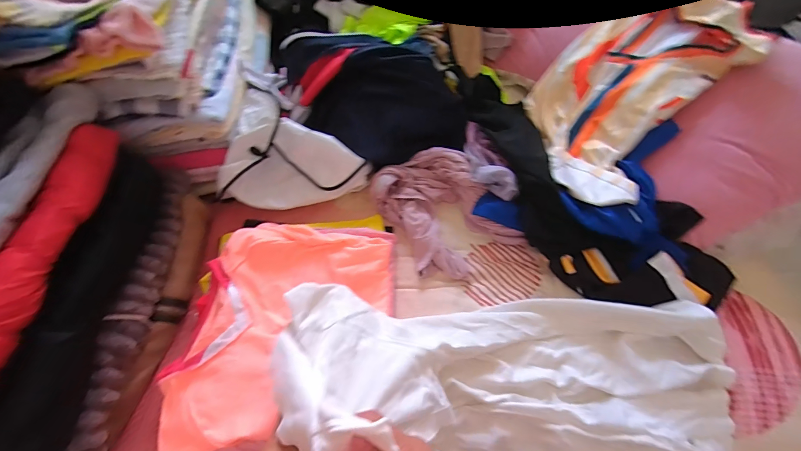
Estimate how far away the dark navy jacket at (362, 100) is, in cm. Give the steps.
Edges: (299, 103), (461, 103)
Physical size ≈ 33.9 cm
Size in pixels = 461 − 299 = 162 px
Focal length ≈ 340 px
Depth = focal length × physical size / size in pixels = 340 × 33.9 / 162 = 71.1 cm
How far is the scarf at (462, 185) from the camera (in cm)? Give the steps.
Edges: (394, 165), (463, 279)
Physical size ≈ 24.6 cm
Size in pixels = √((463 − 394)² + (279 − 165)²) = 133 px
Depth = focal length × physical size / size in pixels = 340 × 24.6 / 133 = 62.9 cm
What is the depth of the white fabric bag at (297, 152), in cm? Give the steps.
Edges: (231, 138), (365, 185)
Physical size ≈ 27.2 cm
Size in pixels = √((365 − 231)² + (185 − 138)²) = 142 px
Depth = focal length × physical size / size in pixels = 340 × 27.2 / 142 = 65.1 cm
